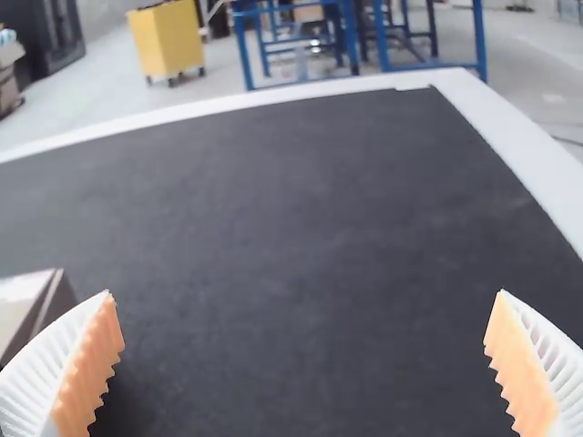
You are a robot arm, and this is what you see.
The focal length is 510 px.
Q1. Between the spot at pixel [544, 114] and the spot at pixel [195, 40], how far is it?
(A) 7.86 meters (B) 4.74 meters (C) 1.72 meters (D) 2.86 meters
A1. (D)

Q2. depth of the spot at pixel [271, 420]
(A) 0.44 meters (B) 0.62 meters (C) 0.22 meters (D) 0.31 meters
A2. (D)

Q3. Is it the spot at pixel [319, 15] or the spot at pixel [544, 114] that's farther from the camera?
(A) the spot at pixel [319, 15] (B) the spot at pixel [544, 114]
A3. (A)

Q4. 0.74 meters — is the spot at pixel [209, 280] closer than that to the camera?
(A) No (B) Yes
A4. (B)

